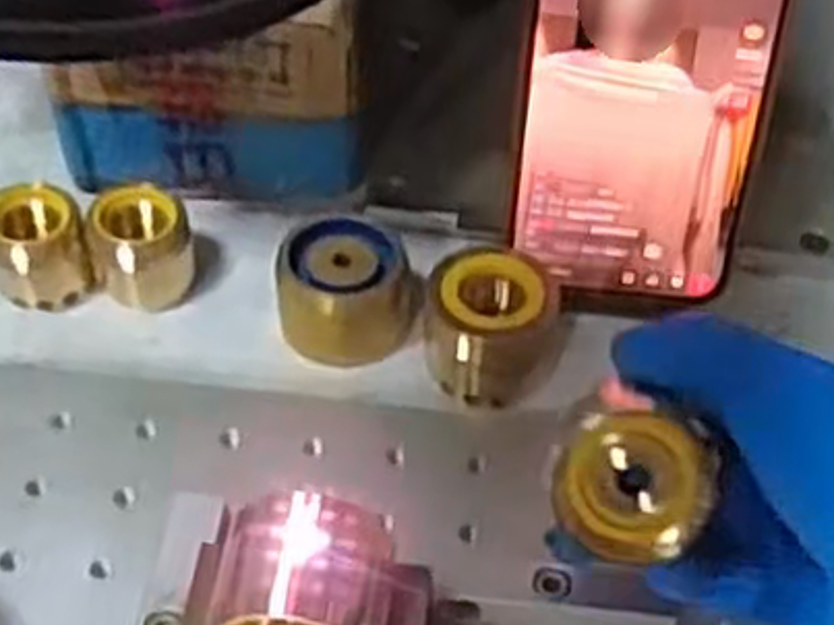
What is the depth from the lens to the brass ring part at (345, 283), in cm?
45.1
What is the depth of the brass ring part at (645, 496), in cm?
34.6
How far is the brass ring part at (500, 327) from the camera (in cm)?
44.2
